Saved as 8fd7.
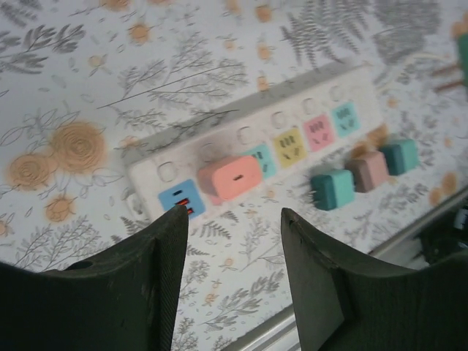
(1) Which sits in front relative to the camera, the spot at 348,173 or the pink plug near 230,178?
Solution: The pink plug near 230,178 sits closer.
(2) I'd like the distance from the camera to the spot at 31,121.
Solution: It's about 23.6 centimeters away.
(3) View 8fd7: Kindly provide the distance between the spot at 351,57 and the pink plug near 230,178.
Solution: ~26.2 centimeters
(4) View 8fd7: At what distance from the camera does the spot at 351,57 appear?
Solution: Approximately 36.9 centimeters.
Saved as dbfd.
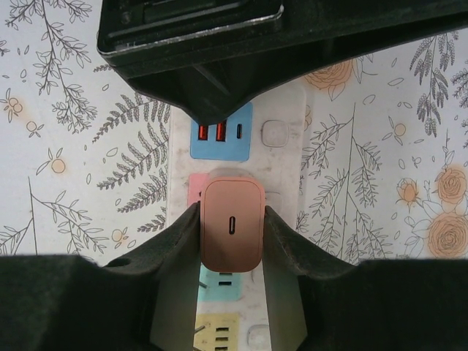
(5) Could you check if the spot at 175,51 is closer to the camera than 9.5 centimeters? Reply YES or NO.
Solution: YES.
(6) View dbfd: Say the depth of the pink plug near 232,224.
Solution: Approximately 12.5 centimeters.
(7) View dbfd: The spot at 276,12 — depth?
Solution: Around 6.7 centimeters.
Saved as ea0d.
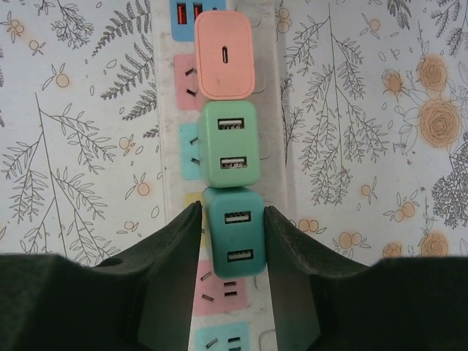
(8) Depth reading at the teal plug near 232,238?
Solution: That's 13.2 centimeters.
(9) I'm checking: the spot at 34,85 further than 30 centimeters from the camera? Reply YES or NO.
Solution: NO.
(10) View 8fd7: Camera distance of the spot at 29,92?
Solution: 23.5 centimeters from the camera.
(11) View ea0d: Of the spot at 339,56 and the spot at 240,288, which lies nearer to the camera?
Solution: Should be the spot at 240,288.
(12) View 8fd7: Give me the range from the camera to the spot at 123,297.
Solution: I'd estimate 6.7 centimeters.
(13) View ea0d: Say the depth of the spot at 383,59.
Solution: Depth: 23.0 centimeters.
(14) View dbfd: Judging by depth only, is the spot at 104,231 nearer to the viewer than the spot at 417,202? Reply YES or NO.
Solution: YES.
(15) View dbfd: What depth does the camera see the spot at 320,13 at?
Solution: The camera is 6.8 centimeters from the spot at 320,13.
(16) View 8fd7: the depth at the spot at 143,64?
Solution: Approximately 26.9 centimeters.
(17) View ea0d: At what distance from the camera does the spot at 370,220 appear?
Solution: The spot at 370,220 sits about 22.9 centimeters away.
